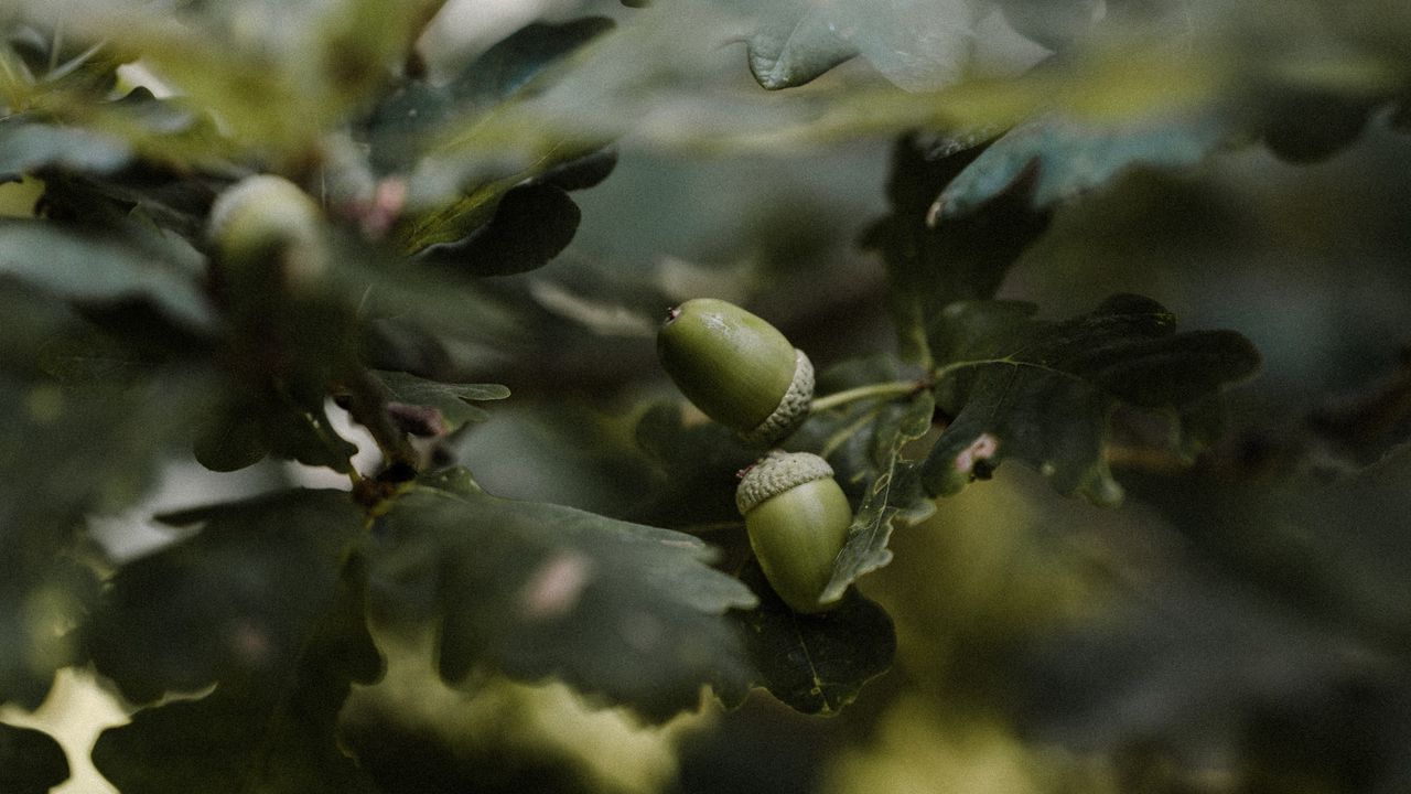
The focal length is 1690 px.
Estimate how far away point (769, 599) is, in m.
0.25
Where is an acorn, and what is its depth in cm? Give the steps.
Position in the image: (736, 369)
Endpoints: (668, 314), (803, 420)
Span in the image = sqrt((803 - 668)^2 + (420 - 314)^2) = 172 px
Physical span ≈ 2.6 cm
Depth = focal length * physical span / span in the image = 1690 * 2.6 / 172 = 25.5 cm
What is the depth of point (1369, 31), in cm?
21.1
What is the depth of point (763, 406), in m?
0.26
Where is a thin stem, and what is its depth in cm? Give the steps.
Position in the image: (868, 393)
Endpoints: (812, 403), (925, 382)
Span in the image = sqrt((925 - 812)^2 + (403 - 382)^2) = 115 px
Physical span ≈ 1.8 cm
Depth = focal length * physical span / span in the image = 1690 * 1.8 / 115 = 26.5 cm
